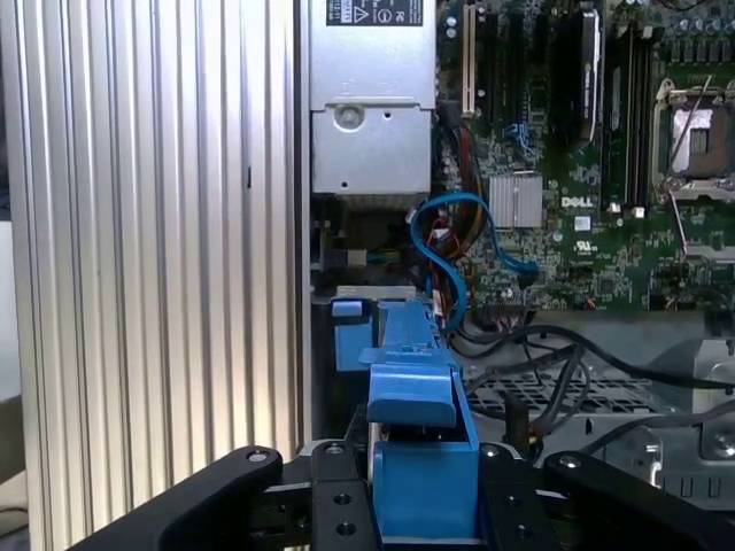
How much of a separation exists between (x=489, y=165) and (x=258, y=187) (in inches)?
7.85

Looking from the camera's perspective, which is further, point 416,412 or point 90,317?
point 90,317

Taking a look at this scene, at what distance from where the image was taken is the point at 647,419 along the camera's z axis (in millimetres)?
282

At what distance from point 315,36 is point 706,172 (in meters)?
0.344

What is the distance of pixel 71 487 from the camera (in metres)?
0.418

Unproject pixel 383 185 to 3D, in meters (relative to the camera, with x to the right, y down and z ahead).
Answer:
(0.009, -0.051, 0.240)

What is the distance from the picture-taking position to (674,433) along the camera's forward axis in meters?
0.315

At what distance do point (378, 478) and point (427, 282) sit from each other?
25.3cm

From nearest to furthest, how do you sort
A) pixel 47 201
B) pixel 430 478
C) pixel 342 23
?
pixel 430 478, pixel 342 23, pixel 47 201

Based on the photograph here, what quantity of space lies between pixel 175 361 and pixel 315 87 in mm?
287

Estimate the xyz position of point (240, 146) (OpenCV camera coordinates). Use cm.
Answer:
(-11.1, -11.9, 39.9)

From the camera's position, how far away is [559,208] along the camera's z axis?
38.2 cm

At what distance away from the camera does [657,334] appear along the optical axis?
402mm

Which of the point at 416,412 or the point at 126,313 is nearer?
the point at 416,412

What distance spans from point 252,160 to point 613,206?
30.6cm

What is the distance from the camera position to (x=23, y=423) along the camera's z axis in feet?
1.369

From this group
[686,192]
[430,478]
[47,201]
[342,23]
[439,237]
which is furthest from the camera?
[47,201]

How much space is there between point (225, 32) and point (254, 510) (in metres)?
0.408

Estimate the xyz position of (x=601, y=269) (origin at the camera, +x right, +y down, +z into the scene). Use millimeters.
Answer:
(201, -11, 387)

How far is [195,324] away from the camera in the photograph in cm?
40.9

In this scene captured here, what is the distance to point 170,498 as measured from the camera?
0.090 metres

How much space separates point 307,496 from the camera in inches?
4.05

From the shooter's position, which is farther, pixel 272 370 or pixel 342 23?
pixel 272 370
